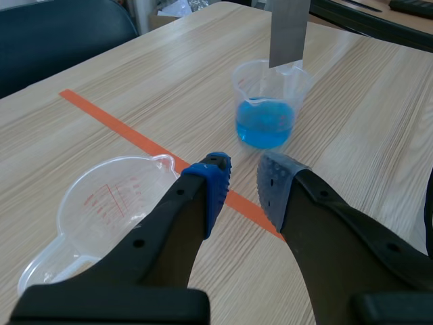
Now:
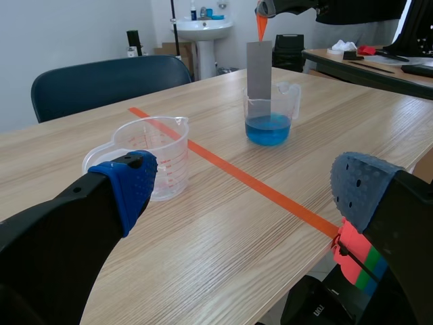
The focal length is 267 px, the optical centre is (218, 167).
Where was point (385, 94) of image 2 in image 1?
[378, 44]
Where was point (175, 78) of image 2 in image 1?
[115, 29]
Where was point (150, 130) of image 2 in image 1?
[114, 179]
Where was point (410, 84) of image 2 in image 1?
[401, 27]
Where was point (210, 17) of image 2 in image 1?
out of view
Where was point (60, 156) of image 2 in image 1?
out of view
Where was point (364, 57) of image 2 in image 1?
out of view
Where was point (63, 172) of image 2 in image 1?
out of view
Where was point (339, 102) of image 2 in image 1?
[332, 61]
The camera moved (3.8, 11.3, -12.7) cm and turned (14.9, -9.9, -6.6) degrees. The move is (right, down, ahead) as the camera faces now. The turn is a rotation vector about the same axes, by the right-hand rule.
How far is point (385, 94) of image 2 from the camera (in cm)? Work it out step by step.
Same point in image 1: (378, 44)
Lens distortion: small
Without the rotation = (378, 44) rotated by (-14.9, 9.9, 6.6) degrees = (443, 133)
Parallax in x = 443 - 385 = 58 px
Pixels from centre = 443 - 218 = 225 px
Depth = (focal length * move right - pixels from centre * move ahead) / parallax = (267 * 3.8 - 225 * (-12.7)) / 58 = (1014.6 - (-2857.5)) / 58 = 3872.1 / 58 = 66.8 cm
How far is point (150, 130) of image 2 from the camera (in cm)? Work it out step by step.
Same point in image 1: (114, 179)
Lens distortion: small
Without the rotation = (114, 179) rotated by (-14.9, 9.9, 6.6) degrees = (157, 239)
Parallax in y = 239 - 130 = 109 px
Pixels from centre = 239 - 167 = 72 px
Depth = (focal length * move down - pixels from centre * move ahead) / parallax = (267 * 11.3 - 72 * (-12.7)) / 109 = (3017.1 - (-914.4)) / 109 = 3931.5 / 109 = 36.1 cm
